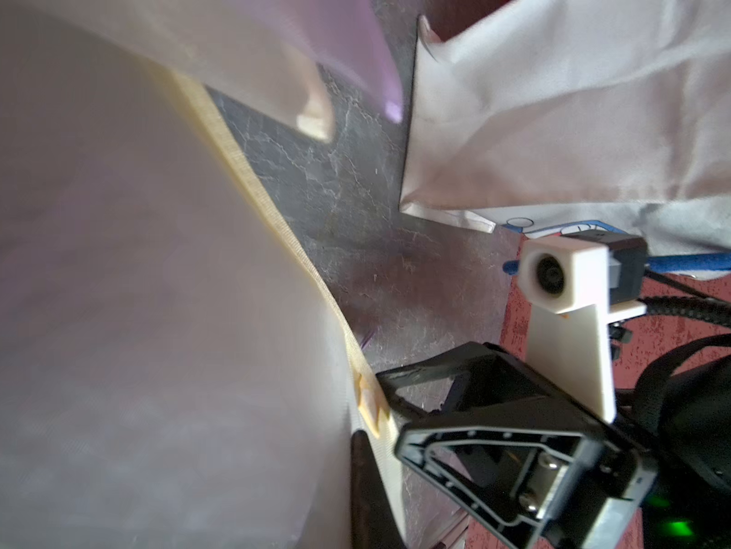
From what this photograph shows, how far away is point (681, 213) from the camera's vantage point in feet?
0.675

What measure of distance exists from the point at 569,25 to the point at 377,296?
8.71 inches

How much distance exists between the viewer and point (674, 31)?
0.613 ft

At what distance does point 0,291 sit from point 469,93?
29.8 centimetres

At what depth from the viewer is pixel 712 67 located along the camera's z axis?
0.182m

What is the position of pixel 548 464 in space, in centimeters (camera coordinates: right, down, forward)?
(8.0, 7.8, 14.0)

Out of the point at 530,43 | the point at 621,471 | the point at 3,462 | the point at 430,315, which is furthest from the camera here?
the point at 430,315

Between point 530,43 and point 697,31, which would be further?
point 530,43

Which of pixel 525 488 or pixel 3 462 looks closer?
pixel 3 462

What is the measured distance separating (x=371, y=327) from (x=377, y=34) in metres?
0.209

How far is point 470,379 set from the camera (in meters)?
0.191

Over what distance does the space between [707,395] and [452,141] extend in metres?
0.217

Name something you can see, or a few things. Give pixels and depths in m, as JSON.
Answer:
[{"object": "white canvas bag", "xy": [579, 118], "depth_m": 0.218}]

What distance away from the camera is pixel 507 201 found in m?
0.236

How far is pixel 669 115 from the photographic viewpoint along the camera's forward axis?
19.3 centimetres

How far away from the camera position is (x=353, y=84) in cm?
20.6

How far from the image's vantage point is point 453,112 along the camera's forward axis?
10.40 inches

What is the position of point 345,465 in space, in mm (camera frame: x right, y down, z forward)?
(-5, 46, 79)
